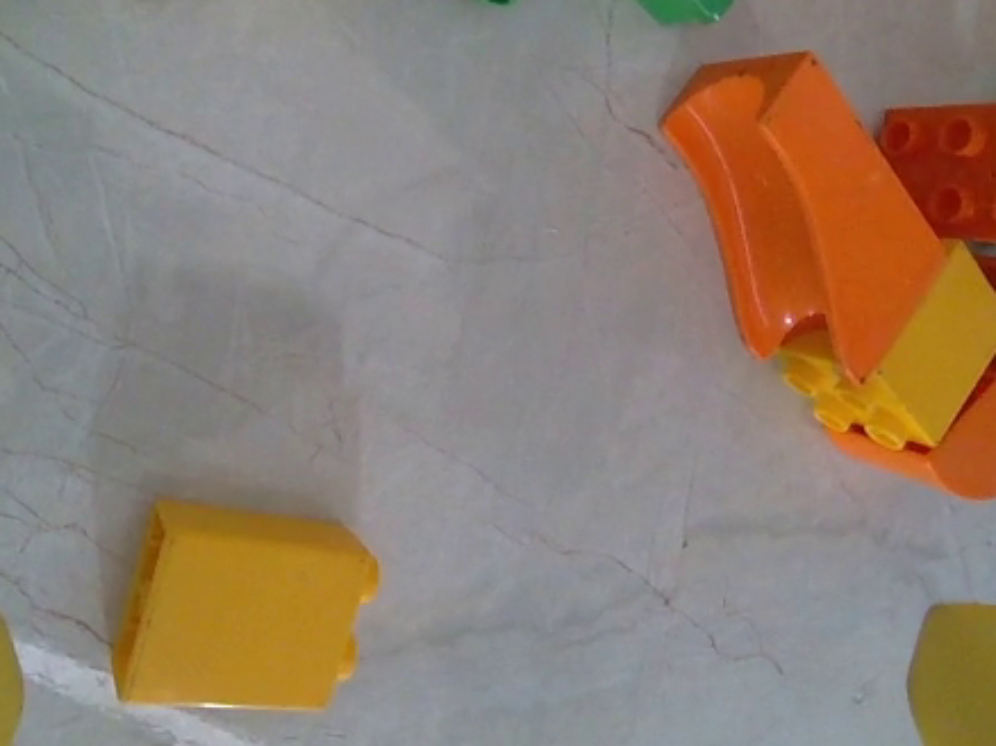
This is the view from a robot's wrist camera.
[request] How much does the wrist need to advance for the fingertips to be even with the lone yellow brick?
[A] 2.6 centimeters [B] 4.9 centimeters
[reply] [B]
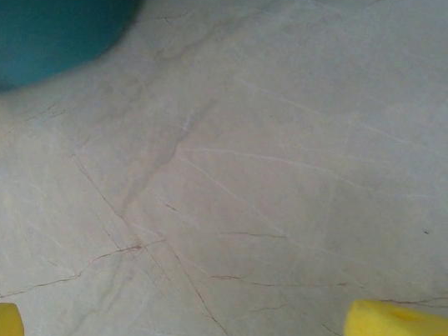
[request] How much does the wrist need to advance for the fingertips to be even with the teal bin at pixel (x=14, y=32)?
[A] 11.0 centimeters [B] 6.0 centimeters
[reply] [B]
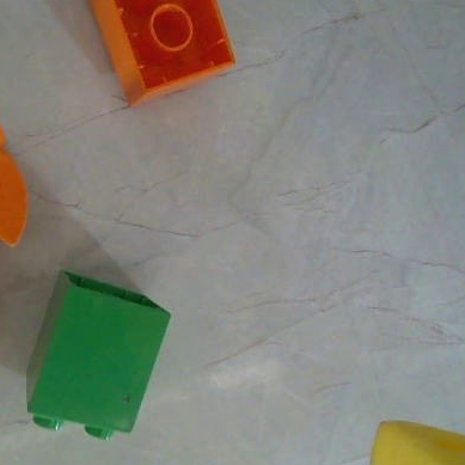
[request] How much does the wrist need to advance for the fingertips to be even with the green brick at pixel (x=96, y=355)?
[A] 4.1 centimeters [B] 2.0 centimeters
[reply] [A]
